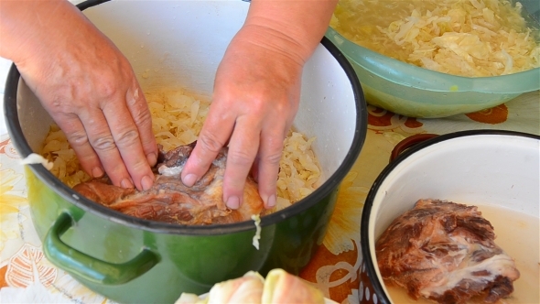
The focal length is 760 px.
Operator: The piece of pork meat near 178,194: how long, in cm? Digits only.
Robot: 19.4
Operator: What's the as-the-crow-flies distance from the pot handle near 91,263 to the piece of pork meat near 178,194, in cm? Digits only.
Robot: 14.8
